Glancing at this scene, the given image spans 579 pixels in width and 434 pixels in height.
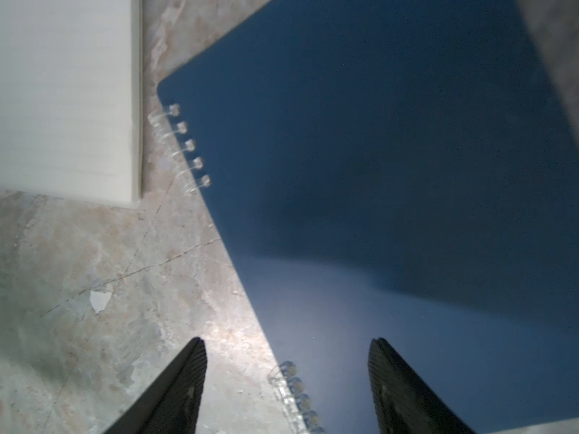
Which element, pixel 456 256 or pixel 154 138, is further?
pixel 154 138

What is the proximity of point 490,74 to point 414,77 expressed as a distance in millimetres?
29

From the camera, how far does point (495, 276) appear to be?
114 millimetres

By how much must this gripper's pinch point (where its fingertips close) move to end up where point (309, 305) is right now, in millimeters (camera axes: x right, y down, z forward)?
(13, -4, 40)

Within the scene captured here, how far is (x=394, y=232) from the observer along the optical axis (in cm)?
12.0

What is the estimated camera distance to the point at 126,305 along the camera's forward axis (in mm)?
161

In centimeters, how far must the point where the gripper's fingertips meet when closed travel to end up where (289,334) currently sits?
4.7

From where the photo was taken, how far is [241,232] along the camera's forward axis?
136 millimetres

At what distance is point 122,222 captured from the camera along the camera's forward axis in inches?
5.97

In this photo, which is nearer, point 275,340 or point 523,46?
point 523,46

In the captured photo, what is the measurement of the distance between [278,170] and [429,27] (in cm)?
8.5

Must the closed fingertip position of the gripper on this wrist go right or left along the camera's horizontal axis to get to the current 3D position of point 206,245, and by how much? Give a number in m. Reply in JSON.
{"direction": "left", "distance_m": 0.046}

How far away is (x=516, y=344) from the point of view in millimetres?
117

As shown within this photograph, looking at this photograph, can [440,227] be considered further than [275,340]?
No

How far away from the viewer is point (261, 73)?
0.12m

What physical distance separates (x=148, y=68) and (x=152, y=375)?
0.596 ft

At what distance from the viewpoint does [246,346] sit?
14.7 centimetres

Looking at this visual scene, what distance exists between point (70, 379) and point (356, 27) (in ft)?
0.94

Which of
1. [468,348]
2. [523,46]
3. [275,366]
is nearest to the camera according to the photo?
[523,46]

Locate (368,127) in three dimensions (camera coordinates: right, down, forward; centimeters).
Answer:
(3.7, -3.9, 11.5)

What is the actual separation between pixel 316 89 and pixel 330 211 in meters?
0.06

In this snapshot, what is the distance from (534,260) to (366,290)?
0.236ft

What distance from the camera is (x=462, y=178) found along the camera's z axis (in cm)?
11.0

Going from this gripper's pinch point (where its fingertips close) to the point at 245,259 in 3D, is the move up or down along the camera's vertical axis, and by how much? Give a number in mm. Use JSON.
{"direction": "up", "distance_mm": 27}

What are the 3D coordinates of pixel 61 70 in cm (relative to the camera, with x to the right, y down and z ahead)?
(-13.7, -8.2, 14.1)

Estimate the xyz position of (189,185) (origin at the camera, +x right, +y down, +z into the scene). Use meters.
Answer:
(-0.058, -0.017, 0.139)

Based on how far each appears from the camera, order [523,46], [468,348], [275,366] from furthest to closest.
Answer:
[275,366], [468,348], [523,46]
